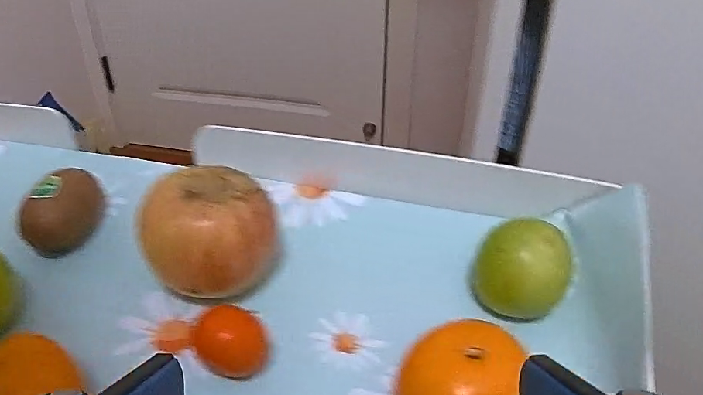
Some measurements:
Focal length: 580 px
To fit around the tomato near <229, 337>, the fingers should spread 3.6 centimetres.
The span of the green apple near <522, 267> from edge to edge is 5.0 centimetres.
